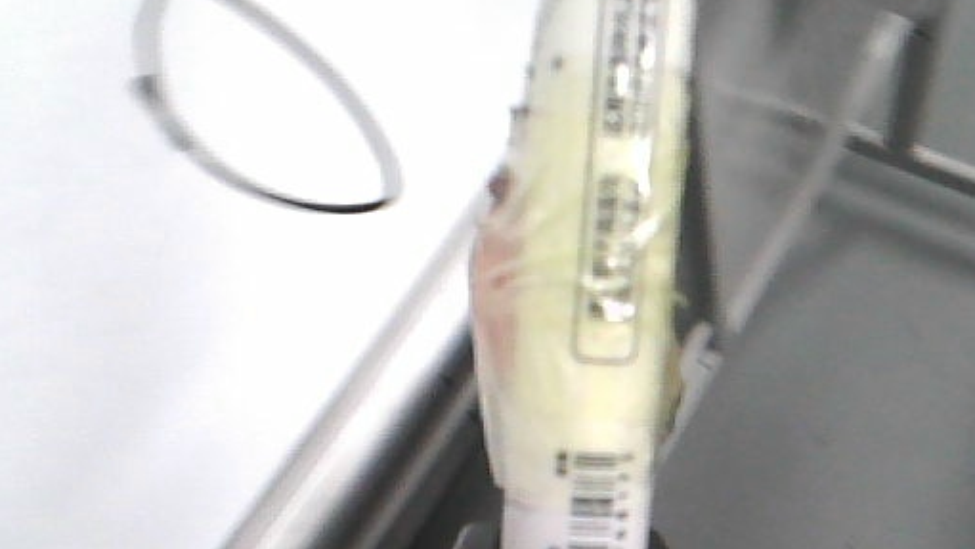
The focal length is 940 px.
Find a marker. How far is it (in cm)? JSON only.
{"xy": [576, 238], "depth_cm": 8.4}
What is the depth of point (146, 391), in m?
0.224
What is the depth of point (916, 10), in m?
0.482
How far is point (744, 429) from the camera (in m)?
1.099
